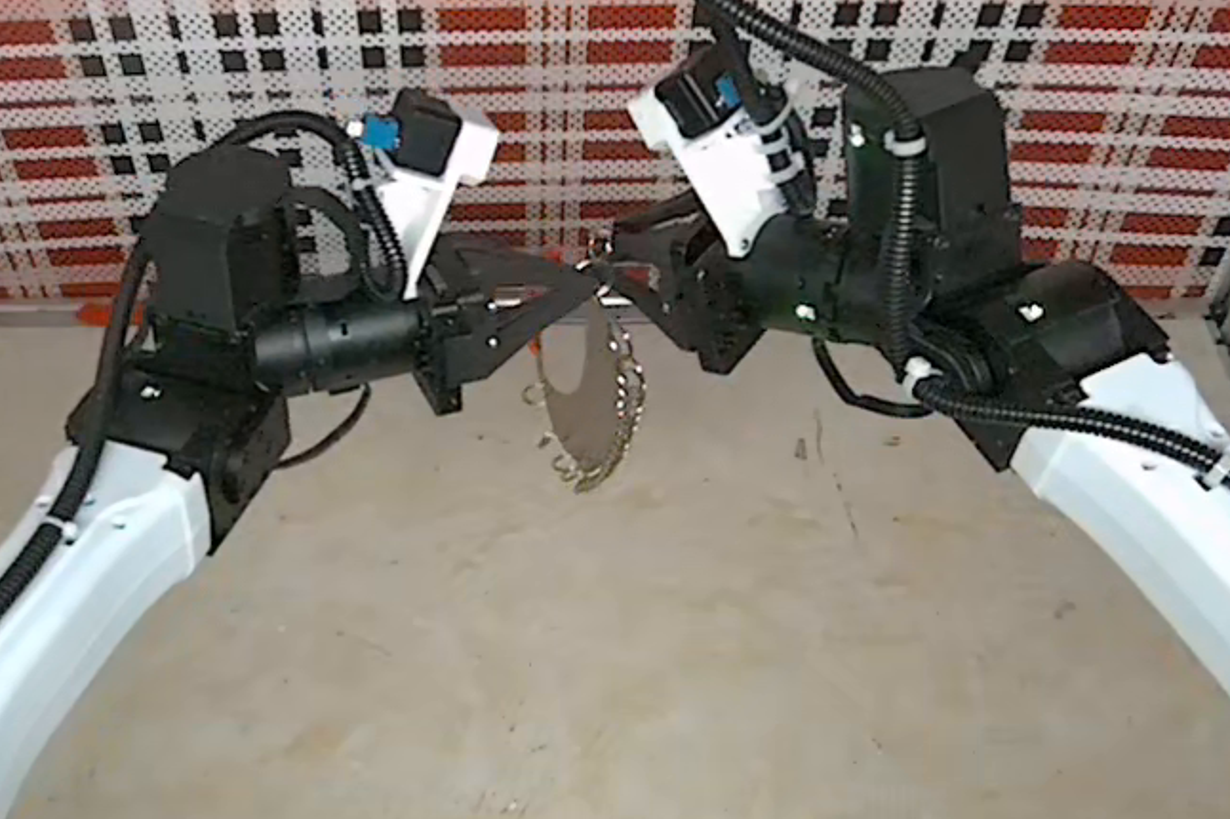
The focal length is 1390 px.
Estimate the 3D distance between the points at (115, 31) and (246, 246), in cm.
54.9
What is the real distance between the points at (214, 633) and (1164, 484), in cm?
71.1
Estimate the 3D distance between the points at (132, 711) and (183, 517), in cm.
45.6
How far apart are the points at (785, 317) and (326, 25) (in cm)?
56.4
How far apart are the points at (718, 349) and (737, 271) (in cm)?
3.9
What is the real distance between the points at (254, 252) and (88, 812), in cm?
49.7
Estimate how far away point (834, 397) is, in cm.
69.7
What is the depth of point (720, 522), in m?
1.102
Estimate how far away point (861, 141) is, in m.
0.597
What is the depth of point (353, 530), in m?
1.105
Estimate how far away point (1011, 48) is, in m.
1.103
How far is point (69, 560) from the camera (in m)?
0.545
